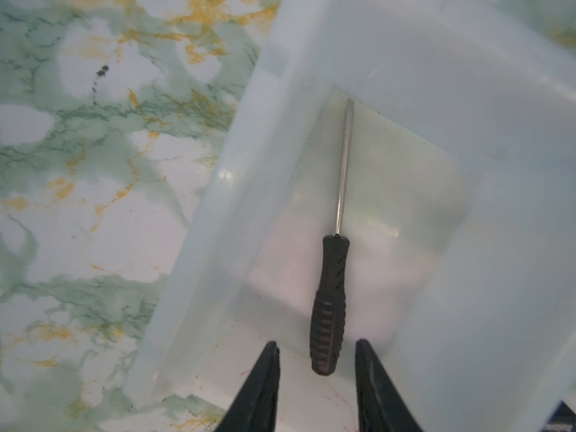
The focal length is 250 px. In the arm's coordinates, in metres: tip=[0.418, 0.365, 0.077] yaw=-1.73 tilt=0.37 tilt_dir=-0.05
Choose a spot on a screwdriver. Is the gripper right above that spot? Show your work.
Screwdriver: at (329, 303)
Spot straight below the gripper: (313, 299)
Gap right in the picture ≈ 0.009 m
Gap up in the picture ≈ -0.001 m
Picture right, in the arm's axes = (cos(yaw), sin(yaw)) = (cos(-1.73), sin(-1.73)) = (-0.159, -0.987)
Picture up, in the arm's axes = (-sin(yaw), cos(yaw)) = (0.987, -0.159)
Move = gap right · picture right + gap up · picture up = 0.009 · (-0.159, -0.987) + (-0.001) · (0.987, -0.159) = (-0.002, -0.009) m
Target = tip + move = (0.418, 0.365) + (-0.002, -0.009) = (0.416, 0.356) m
Length of the move = √((-0.002)² + (-0.009)²) = 0.009 m
Lined up (within 0.02 m)? 0.009 < 0.02, so yes
